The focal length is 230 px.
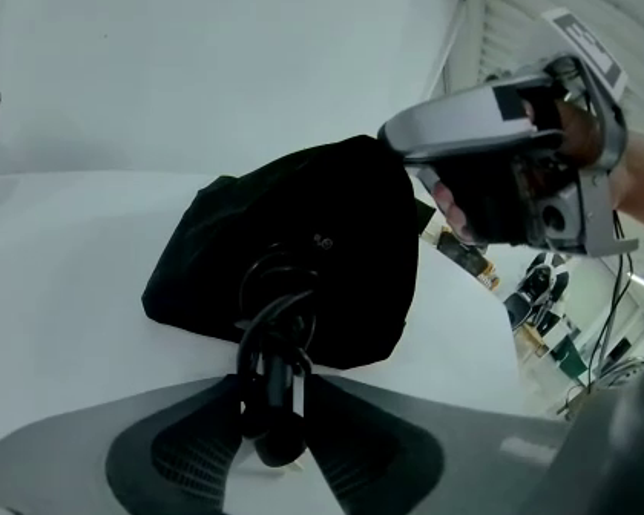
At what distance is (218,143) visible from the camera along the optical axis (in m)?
0.464

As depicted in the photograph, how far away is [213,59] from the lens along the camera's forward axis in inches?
13.39

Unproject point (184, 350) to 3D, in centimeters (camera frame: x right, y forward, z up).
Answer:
(-8.1, 11.8, -5.7)

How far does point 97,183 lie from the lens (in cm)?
21.0

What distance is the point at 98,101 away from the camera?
22.0 centimetres

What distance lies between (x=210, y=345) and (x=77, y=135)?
16.01 inches

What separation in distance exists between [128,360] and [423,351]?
0.271m

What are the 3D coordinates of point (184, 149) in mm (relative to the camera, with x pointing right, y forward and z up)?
(-273, 397, 227)

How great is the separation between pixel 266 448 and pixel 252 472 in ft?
0.052

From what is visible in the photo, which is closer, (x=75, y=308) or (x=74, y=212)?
(x=75, y=308)

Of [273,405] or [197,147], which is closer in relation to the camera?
[273,405]

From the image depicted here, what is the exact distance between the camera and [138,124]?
0.296 metres

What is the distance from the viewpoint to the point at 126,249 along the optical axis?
6.11 inches

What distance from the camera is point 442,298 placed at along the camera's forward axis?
1.317ft

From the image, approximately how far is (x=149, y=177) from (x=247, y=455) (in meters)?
0.376

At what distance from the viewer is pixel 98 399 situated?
0.226ft

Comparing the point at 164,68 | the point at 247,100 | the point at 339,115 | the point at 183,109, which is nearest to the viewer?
the point at 164,68

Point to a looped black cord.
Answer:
[275,334]
